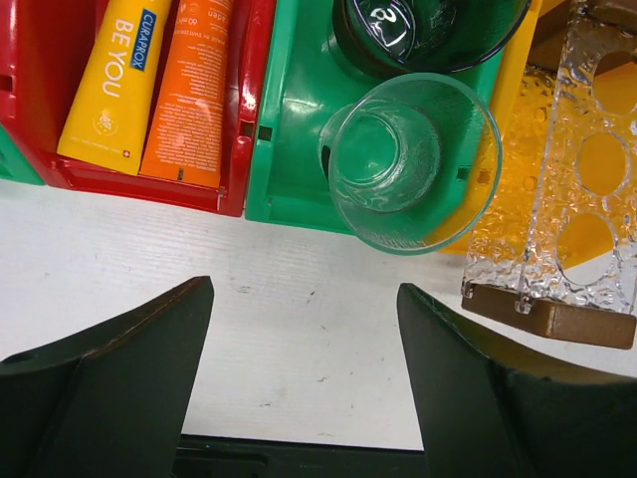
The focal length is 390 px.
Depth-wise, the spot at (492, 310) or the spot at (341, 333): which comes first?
the spot at (492, 310)
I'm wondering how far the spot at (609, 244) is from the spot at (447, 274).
around 12.0 cm
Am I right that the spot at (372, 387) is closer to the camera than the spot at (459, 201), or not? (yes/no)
no
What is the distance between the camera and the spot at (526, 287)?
around 20.5 cm
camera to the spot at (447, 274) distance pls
around 32.0 cm
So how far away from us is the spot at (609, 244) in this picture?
around 21.8 cm
